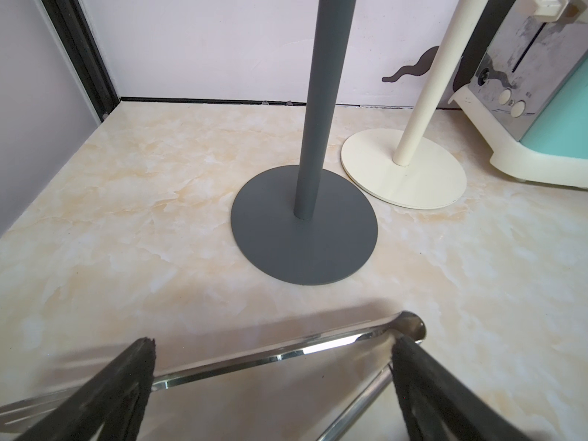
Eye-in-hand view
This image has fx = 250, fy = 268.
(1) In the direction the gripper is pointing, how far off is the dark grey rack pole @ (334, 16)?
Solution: 0.096 m
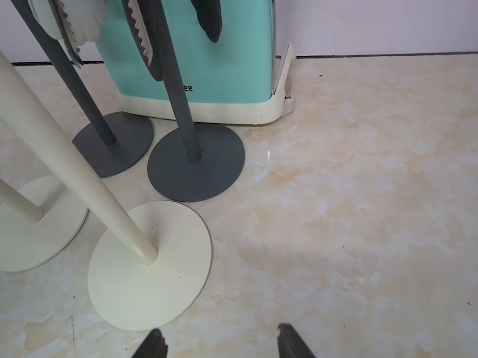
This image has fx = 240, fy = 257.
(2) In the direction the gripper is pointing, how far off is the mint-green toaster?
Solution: 0.271 m
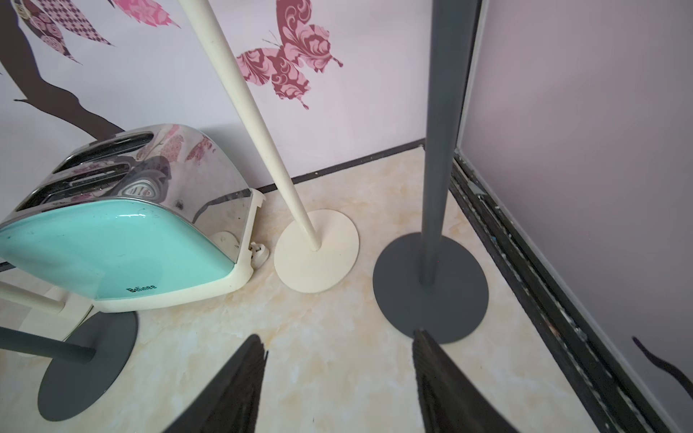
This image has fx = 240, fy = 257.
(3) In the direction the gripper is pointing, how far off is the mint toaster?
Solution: 0.158 m
